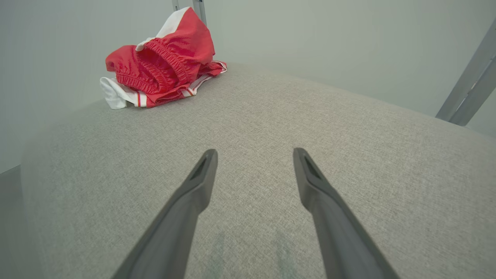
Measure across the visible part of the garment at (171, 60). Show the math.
Actual size ~ 22.6 cm
Edges: (108, 102), (210, 36)
Size in the image = sqrt((210 - 108)**2 + (102 - 36)**2) = 121 px
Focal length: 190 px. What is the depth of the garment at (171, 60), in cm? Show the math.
Distance = focal length * actual size / size in the image = 190 * 22.6 / 121 = 35.5 cm
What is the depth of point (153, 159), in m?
0.232
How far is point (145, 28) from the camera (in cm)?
76.0
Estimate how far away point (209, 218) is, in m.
0.170
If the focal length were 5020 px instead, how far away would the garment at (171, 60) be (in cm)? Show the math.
Distance = focal length * actual size / size in the image = 5020 * 22.6 / 121 = 937.6 cm
